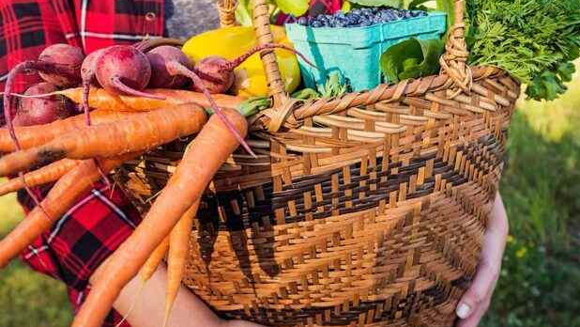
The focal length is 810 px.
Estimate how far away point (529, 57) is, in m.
0.680
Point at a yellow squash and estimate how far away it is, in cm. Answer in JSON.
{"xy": [251, 66], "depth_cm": 70.7}
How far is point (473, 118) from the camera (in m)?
0.663
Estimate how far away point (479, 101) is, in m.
0.661
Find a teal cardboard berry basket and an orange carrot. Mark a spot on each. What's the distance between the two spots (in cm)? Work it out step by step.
Teal cardboard berry basket: at (357, 47), depth ≈ 65.7 cm
Orange carrot: at (149, 103), depth ≈ 62.2 cm
Gap across the image ≈ 16.6 cm
Depth gap = 65.7 - 62.2 = 3.5 cm
Distance = sqrt(gap across the image^2 + depth gap^2) = sqrt(16.6^2 + 3.5^2) = 17.0 cm
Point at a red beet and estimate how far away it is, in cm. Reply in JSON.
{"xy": [224, 69], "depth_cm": 63.5}
